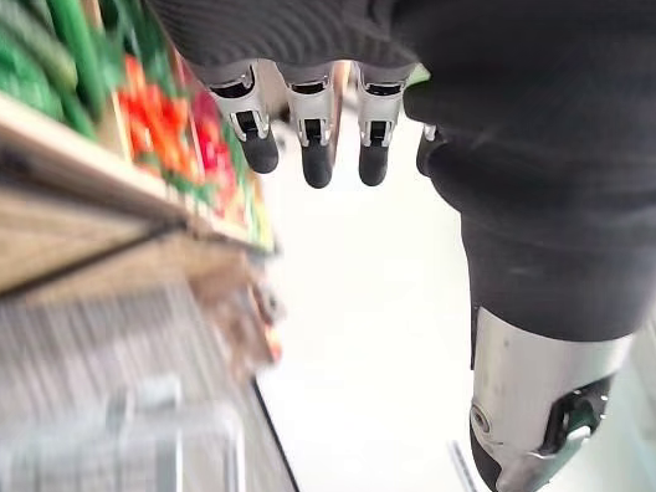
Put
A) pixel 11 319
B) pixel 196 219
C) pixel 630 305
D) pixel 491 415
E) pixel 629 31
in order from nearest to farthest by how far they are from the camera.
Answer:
pixel 629 31 → pixel 630 305 → pixel 491 415 → pixel 196 219 → pixel 11 319

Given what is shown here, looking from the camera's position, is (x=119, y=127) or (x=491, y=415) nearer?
(x=491, y=415)

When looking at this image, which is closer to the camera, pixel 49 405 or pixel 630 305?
pixel 630 305

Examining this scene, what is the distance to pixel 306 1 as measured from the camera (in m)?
0.071

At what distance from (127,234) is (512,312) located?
63.7cm

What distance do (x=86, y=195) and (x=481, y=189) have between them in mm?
460

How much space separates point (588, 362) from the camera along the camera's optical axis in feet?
0.223

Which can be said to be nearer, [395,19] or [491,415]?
[395,19]

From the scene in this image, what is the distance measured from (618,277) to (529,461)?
0.057m

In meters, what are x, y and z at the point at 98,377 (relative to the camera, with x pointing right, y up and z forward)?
(-0.657, -0.379, 1.105)

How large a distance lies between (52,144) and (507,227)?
1.185 ft

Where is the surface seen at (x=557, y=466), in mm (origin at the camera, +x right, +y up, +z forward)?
(59, -56, 89)

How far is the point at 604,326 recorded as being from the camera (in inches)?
2.50

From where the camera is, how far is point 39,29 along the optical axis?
312mm

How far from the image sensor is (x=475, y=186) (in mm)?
63

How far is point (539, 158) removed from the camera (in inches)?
2.03

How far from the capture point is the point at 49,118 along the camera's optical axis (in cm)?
32.1

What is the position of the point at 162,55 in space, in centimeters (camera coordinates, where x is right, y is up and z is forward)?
(-23.9, 27.5, 58.4)

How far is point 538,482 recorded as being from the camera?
0.310ft

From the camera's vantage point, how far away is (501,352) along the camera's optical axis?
78mm

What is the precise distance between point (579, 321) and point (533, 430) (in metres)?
0.035

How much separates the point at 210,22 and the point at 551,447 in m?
0.120

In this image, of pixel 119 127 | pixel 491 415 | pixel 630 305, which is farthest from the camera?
pixel 119 127
